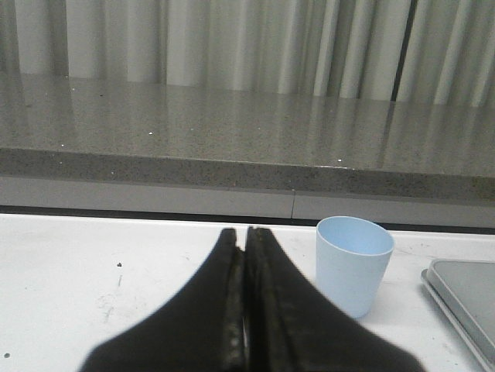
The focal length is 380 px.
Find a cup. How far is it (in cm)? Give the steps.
Position in the image: (343, 278)
Edges: (317, 252), (382, 277)
Size in pixels = √((382 - 317)² + (277 - 252)²) = 70 px
Real size ≈ 6.6 cm
Distance = focal length · real size / size in pixels = 380 · 6.6 / 70 = 35.8 cm
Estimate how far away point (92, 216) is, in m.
0.543
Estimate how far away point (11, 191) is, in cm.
52.9
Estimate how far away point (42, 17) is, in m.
1.017
